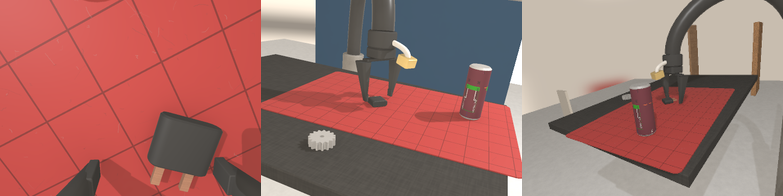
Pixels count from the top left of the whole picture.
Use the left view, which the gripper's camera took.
est. distance the charger at <182, 147> to the surface at <170, 192> (centimetres):
5.0
depth to the charger at <182, 147> (centimetres):
10.1
the surface at <58, 81> camera range (centimetres):
11.2
the surface at <210, 94> depth estimate (centimetres):
11.2
depth of the surface at <100, 6> (centimetres):
10.4
the surface at <119, 84> distance from viewpoint (centimetres):
11.1
